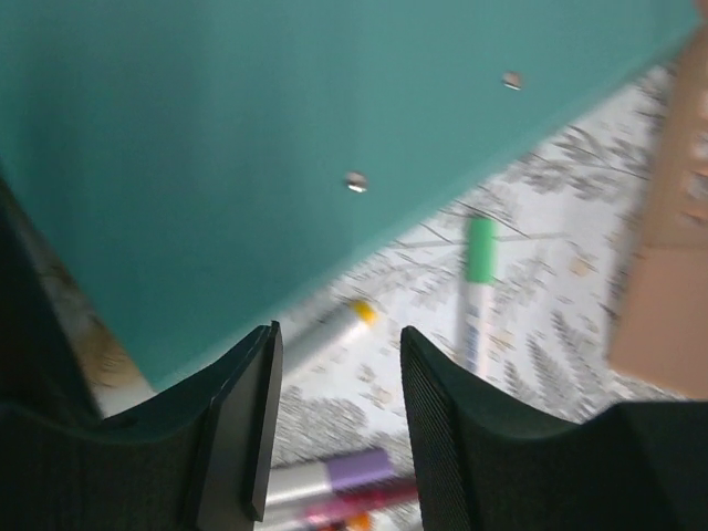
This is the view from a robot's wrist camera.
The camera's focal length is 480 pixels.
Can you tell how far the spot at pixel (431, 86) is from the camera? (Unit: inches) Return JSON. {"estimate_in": 8.0}
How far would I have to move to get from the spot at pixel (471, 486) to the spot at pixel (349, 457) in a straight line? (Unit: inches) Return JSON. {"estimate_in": 6.6}
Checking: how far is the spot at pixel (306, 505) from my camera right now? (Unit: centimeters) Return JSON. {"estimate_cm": 21.3}
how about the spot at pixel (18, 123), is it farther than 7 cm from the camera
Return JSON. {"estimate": true}
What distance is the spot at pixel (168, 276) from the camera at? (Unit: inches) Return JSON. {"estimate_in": 6.9}
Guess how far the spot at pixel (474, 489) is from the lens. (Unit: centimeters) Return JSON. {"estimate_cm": 6.0}
